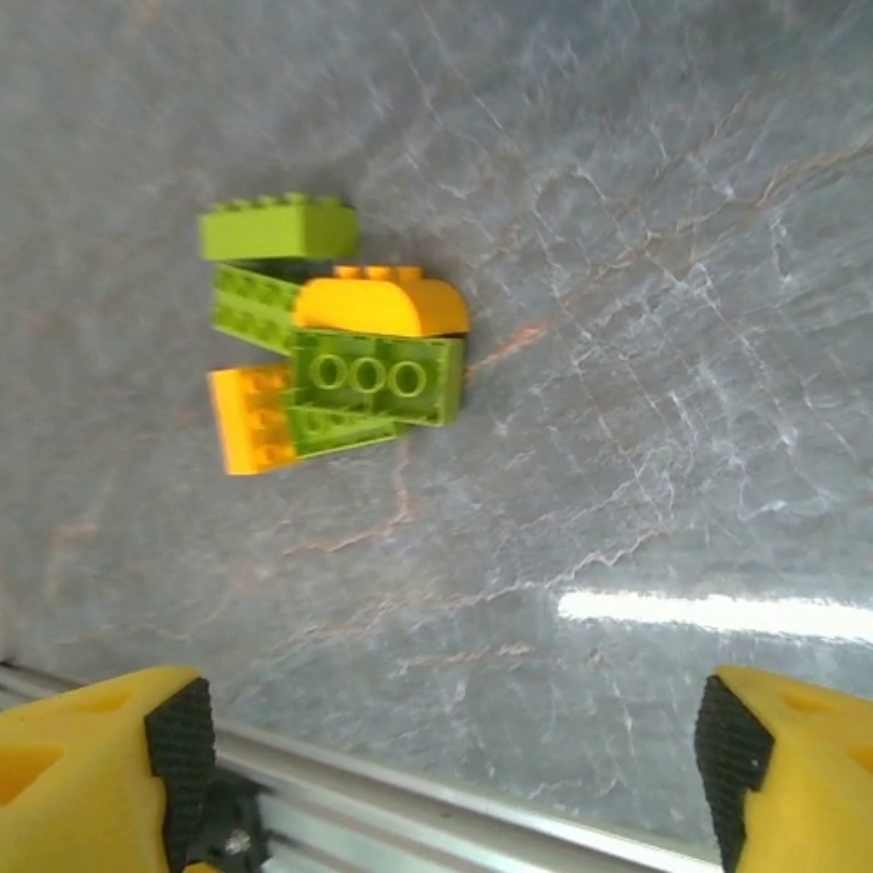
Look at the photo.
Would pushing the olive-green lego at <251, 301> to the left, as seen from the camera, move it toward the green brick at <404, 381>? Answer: No
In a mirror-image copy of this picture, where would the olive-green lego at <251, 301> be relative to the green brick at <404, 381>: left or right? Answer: Right
